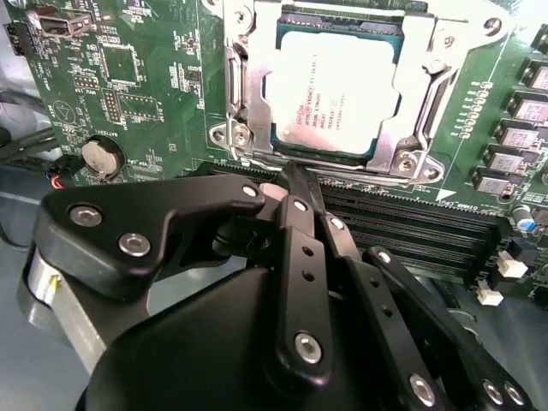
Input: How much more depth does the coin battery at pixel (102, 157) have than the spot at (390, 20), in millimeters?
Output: 67 millimetres
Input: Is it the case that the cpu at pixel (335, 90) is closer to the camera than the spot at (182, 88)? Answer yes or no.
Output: yes
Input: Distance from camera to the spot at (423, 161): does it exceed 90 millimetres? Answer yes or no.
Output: yes
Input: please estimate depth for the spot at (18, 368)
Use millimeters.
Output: 137 millimetres
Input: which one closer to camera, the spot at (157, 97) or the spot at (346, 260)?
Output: the spot at (346, 260)
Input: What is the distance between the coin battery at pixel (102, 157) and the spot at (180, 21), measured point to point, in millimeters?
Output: 84 millimetres
